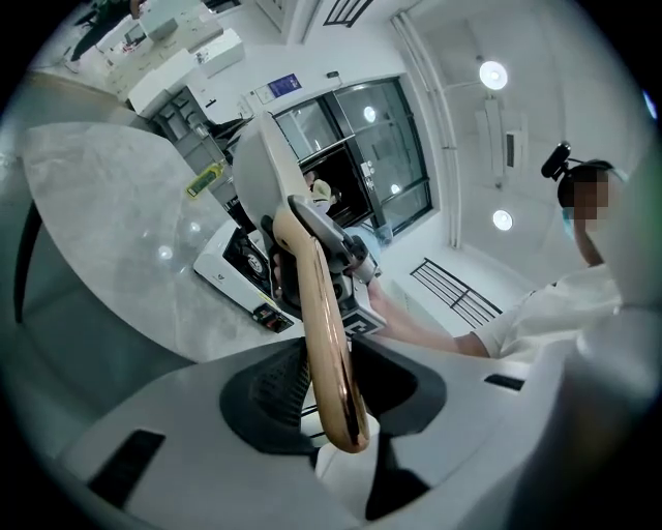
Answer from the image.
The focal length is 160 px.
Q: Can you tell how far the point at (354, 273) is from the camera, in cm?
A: 19 centimetres
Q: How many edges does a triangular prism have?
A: Nine edges
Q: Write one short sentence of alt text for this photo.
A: A fisheye view of a bright white room shows a shiny gold-coloured object in the foreground, a pale table and a person in a light top.
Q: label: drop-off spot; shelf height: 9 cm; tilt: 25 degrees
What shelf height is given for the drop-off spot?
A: The shelf height given is 9 cm.
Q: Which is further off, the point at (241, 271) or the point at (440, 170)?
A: the point at (440, 170)
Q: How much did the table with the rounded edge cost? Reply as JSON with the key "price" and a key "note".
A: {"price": null, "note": "The photo can't show what the table cost."}
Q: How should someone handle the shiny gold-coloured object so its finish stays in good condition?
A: Hold it gently with clean, soft padding and keep it from rubbing against hard edges.
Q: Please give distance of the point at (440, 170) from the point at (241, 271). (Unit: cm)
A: 464 centimetres
